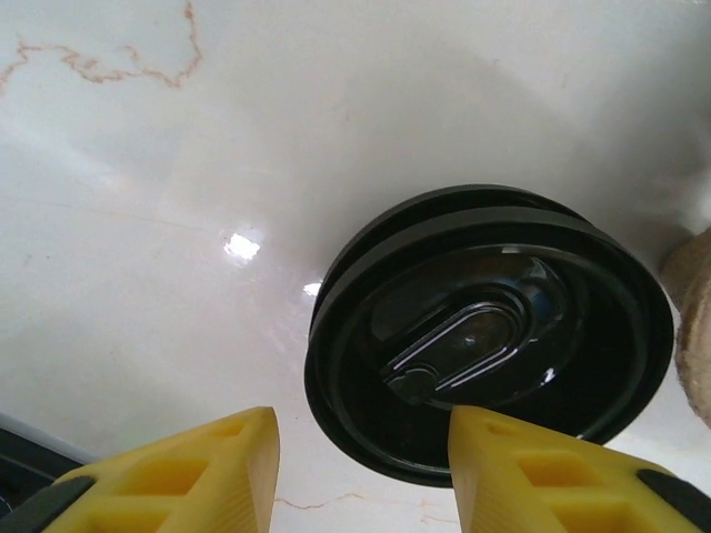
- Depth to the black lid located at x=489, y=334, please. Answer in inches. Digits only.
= 4.9
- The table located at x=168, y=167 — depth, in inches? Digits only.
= 5.3
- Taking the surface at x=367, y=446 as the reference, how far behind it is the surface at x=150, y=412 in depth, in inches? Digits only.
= 1.7
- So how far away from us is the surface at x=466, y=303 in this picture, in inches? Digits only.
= 4.7
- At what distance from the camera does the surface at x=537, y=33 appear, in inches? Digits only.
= 4.5
